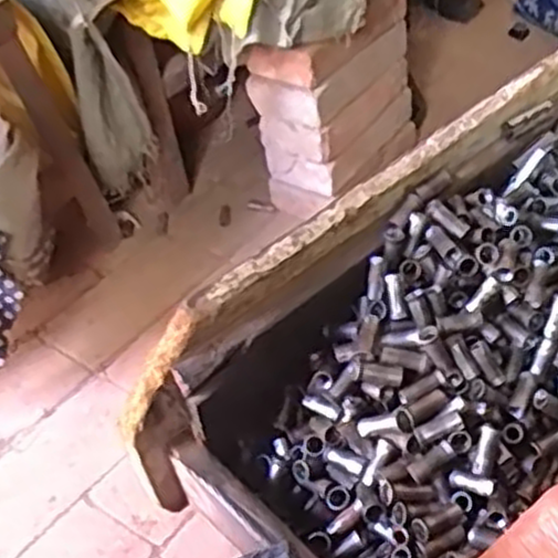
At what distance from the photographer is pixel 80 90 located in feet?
3.750

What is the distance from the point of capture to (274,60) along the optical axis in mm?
1091

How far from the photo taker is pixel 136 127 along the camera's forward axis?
1.179 meters

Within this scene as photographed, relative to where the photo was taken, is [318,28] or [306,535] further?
[318,28]

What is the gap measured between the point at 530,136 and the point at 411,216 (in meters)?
0.115

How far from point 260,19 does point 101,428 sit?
516 mm

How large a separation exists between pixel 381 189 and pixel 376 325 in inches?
3.15

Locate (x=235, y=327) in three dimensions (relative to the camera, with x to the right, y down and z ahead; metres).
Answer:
(-0.020, 0.026, 0.420)

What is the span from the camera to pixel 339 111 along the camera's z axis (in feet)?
3.671

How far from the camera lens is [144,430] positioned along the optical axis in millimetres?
427

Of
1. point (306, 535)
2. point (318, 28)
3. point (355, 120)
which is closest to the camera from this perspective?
point (306, 535)

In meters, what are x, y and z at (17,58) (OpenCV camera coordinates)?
(-0.306, -0.261, 1.076)

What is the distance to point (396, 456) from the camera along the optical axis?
409 millimetres

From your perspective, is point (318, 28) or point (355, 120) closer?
point (318, 28)

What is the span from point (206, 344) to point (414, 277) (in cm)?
12.0

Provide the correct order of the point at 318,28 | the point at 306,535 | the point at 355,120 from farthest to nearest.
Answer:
the point at 355,120 > the point at 318,28 > the point at 306,535

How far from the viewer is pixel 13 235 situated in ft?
3.167

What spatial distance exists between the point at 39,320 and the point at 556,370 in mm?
873

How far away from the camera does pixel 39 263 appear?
1.172 m

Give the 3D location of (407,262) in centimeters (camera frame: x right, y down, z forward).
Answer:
(7.3, -0.9, 45.3)

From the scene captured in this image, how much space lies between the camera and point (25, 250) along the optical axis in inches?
38.70

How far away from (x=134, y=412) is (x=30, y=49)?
0.771 meters
